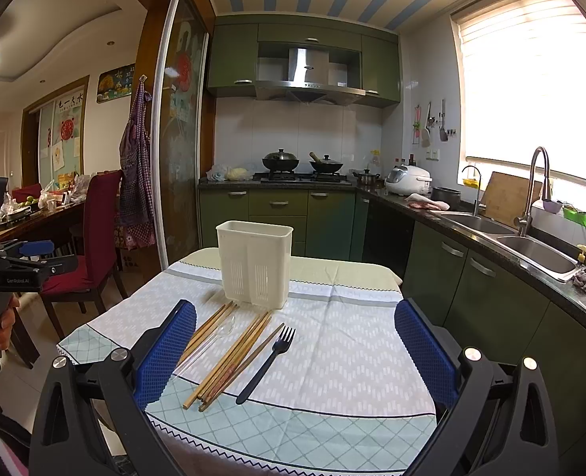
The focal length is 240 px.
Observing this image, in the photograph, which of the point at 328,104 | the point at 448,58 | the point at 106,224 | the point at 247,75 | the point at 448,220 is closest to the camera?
the point at 448,220

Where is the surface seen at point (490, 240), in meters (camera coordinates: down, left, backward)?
(0.013, -0.720, -0.674)

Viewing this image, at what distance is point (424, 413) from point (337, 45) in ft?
8.027

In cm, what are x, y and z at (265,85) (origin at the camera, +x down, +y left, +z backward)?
(-125.8, 22.5, -172.8)

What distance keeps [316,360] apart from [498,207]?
132.0cm

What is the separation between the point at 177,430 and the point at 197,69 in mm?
2109

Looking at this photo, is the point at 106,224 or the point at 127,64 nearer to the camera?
the point at 106,224

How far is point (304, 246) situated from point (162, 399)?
1866mm

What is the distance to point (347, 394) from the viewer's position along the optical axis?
283mm

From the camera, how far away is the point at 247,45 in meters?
1.605

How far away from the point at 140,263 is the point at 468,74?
2.642 metres

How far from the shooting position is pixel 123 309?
16.47 inches

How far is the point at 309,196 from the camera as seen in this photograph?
1935 millimetres

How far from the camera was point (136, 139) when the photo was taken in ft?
3.689

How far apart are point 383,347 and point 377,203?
4.301 feet

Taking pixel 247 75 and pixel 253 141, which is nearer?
pixel 247 75

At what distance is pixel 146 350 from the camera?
0.229 feet

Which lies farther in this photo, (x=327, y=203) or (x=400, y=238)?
(x=327, y=203)

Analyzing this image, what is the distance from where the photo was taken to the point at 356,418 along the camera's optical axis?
0.799 feet

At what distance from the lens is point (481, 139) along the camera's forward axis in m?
1.132

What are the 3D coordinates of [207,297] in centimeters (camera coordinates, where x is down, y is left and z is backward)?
(13.2, 18.9, -50.5)

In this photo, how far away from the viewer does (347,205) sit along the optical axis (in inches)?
77.86

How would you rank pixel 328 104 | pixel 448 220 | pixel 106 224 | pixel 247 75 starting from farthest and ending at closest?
pixel 328 104
pixel 247 75
pixel 106 224
pixel 448 220
